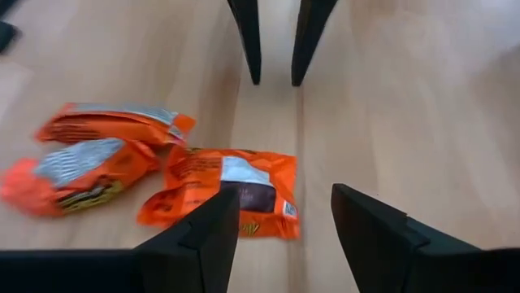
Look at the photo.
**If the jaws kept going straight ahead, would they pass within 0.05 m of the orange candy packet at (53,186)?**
No.

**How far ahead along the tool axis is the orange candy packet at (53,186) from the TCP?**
0.018 m.

